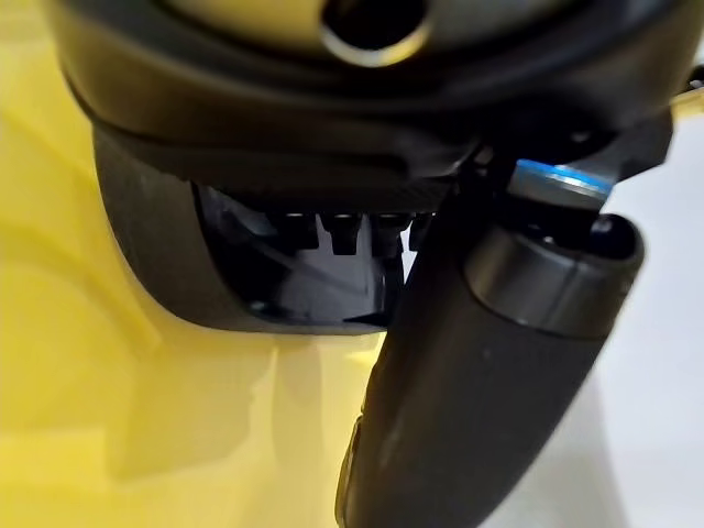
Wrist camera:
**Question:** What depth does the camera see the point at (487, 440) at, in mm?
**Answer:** 63

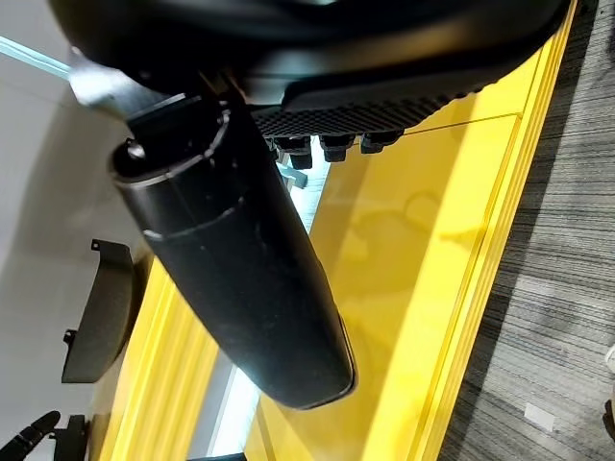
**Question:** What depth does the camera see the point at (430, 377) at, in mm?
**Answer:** 369

